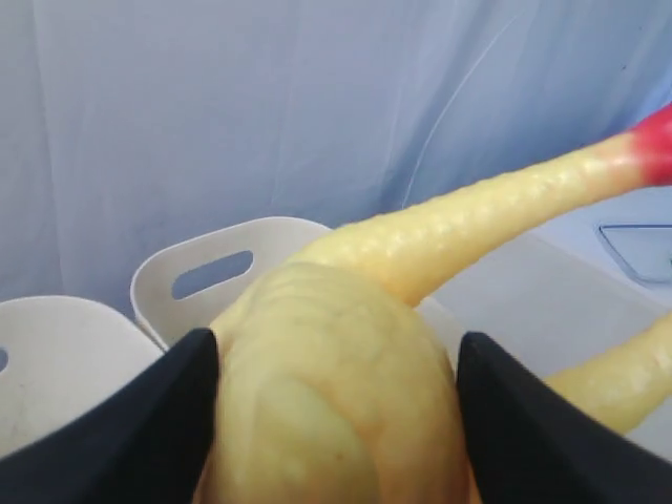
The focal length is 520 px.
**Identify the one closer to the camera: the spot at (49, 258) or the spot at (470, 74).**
the spot at (49, 258)

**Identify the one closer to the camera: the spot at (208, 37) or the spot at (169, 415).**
the spot at (169, 415)

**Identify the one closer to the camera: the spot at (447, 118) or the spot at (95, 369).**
the spot at (95, 369)

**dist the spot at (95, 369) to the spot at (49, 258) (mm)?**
188 mm

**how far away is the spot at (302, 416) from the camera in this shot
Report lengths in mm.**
86 mm

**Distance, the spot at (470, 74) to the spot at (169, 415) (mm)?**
827 mm

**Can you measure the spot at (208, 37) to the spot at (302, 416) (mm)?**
407 mm

